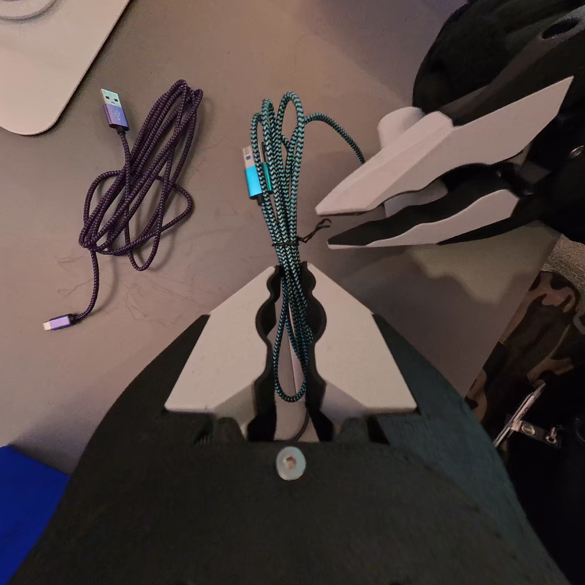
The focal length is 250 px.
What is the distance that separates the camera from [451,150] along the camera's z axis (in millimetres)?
104

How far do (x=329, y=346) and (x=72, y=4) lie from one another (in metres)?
0.345

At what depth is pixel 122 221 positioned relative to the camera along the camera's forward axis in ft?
0.676

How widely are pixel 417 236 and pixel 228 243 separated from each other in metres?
0.162

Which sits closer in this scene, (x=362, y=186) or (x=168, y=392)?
(x=168, y=392)

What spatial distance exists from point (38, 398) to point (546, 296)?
0.563m

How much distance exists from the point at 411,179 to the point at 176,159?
20.7cm

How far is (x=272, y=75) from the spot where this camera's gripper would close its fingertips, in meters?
0.201

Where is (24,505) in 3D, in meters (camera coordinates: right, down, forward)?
(-0.206, 0.164, 0.189)

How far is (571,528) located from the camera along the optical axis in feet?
0.704

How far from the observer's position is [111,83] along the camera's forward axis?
214 millimetres

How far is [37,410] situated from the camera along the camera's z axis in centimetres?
22.3

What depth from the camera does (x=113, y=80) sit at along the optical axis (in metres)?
0.214

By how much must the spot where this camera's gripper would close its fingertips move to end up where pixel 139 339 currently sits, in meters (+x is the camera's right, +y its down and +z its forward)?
(-0.143, 0.059, 0.078)

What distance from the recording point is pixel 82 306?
223mm

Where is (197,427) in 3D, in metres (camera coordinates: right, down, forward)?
(-0.023, 0.032, 0.059)

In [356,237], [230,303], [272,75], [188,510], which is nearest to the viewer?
[188,510]

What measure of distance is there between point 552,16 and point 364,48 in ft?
0.592

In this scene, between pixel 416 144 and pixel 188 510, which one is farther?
pixel 416 144

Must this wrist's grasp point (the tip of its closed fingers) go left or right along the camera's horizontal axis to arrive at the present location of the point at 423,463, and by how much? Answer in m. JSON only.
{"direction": "right", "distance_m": 0.026}

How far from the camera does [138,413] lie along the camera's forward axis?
0.203 ft

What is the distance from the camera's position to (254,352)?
0.258ft

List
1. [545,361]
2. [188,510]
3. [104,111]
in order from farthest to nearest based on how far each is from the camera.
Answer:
1. [545,361]
2. [104,111]
3. [188,510]

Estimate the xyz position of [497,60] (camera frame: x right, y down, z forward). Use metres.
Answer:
(0.094, -0.106, 0.112)

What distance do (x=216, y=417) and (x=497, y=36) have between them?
0.623 feet

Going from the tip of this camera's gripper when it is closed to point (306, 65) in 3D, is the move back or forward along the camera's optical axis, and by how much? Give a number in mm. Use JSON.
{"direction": "forward", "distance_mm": 78}
